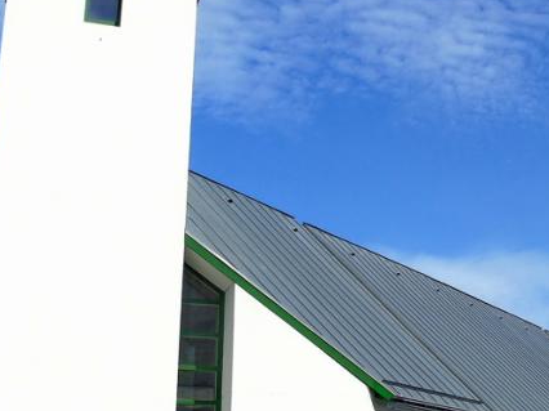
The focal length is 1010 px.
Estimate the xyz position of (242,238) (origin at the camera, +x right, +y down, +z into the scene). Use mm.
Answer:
(-605, 665, 20108)

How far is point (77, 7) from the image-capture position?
15843 millimetres

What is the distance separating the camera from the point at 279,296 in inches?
700

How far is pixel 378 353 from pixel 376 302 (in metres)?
5.06

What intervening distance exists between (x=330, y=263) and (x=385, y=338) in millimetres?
3771

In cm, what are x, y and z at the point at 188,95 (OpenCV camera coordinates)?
(-131, -170, 1588)

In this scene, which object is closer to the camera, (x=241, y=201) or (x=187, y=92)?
(x=187, y=92)

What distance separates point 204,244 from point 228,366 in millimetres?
2108

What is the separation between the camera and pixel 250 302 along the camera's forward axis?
16829mm

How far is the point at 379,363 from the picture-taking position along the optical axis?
721 inches

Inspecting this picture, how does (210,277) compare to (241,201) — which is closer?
(210,277)

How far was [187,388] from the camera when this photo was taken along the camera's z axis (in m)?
16.7

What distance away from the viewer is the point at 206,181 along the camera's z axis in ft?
71.1

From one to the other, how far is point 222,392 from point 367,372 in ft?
7.95

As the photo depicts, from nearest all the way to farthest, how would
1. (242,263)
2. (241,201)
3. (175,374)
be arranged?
(175,374)
(242,263)
(241,201)

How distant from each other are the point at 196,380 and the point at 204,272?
1.78 metres

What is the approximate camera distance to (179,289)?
15042 mm

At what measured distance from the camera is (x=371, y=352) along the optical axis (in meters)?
18.8

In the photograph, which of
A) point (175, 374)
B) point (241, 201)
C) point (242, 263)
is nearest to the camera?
point (175, 374)

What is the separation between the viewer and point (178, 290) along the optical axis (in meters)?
15.1

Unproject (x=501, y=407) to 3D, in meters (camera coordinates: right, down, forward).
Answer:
(5.20, 4.64, 22.76)

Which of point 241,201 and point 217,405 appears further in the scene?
point 241,201

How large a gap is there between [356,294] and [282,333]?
6601 millimetres
